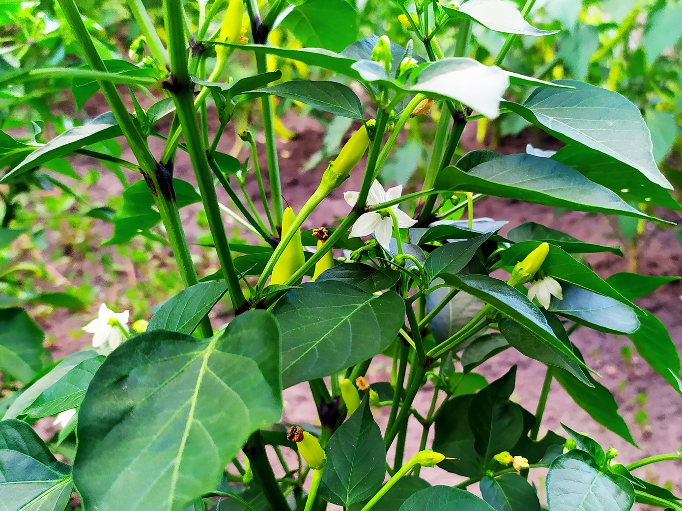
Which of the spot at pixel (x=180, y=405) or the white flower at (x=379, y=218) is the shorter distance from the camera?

spot at pixel (x=180, y=405)

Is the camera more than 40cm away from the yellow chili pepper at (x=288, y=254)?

No

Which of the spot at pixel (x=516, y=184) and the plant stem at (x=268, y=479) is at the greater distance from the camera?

plant stem at (x=268, y=479)

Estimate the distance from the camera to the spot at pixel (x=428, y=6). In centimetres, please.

24.1

